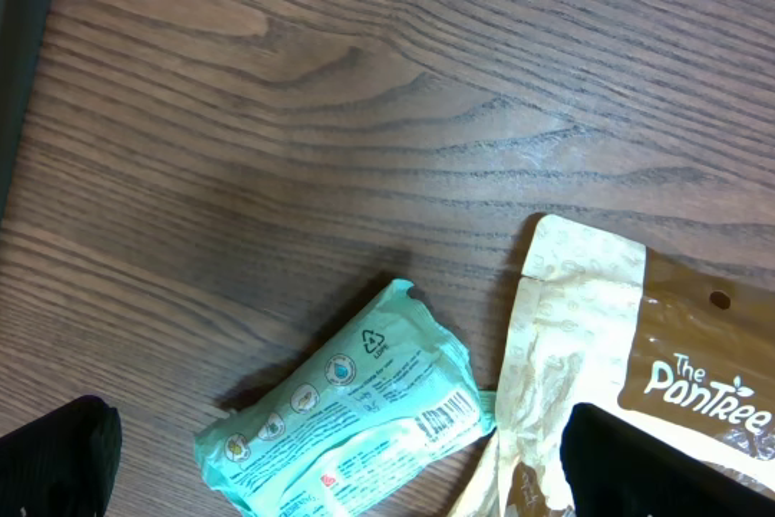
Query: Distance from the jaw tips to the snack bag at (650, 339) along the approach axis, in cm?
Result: 7.0
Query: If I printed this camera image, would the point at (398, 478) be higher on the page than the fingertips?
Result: no
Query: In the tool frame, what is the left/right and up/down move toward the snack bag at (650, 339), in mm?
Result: right 118, down 30
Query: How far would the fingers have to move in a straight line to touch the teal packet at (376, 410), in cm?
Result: 10.3
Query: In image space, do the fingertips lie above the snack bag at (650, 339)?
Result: no
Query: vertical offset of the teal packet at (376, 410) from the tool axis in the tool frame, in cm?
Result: down 6.8
